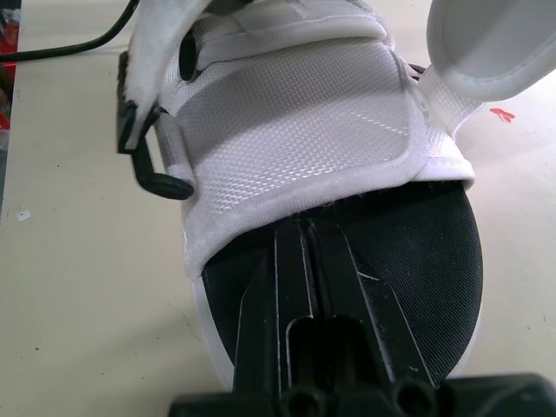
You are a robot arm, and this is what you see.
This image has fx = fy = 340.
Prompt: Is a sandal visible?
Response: Yes

